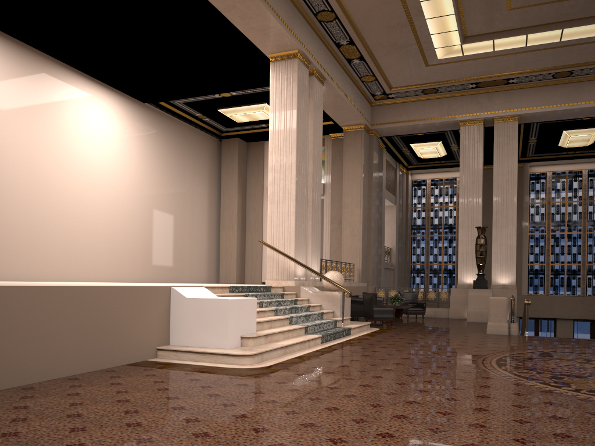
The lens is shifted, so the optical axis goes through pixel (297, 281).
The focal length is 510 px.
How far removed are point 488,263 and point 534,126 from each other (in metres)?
6.76

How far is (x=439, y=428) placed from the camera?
12.2 feet

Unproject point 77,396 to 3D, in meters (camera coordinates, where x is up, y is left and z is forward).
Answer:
(-1.02, 1.94, 4.52)

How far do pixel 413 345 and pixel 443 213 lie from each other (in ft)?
53.4

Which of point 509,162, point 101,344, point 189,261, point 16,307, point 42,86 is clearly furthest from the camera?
point 189,261

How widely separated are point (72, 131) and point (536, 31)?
38.6 ft

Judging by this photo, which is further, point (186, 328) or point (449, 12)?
point (449, 12)

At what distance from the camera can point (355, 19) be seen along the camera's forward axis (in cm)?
1213

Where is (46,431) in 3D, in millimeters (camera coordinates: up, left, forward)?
(-1019, 1709, 3489)

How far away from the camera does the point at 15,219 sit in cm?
1141

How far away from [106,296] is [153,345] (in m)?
1.10

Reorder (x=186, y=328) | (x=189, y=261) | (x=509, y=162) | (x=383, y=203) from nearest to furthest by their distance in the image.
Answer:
(x=186, y=328) < (x=509, y=162) < (x=189, y=261) < (x=383, y=203)

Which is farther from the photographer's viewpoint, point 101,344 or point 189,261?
point 189,261

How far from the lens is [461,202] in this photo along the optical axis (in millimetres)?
16473

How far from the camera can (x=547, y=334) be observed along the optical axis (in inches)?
854

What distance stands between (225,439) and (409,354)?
479cm

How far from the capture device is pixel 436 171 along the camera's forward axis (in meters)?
23.7

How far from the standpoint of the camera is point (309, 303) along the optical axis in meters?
11.5

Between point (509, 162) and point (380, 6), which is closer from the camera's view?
point (380, 6)

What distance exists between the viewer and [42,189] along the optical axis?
39.5 feet

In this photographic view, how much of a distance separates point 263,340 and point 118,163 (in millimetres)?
9311

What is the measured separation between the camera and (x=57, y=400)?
4356 millimetres

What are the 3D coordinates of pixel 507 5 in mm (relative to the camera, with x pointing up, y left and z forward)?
(6283, -4775, 11639)
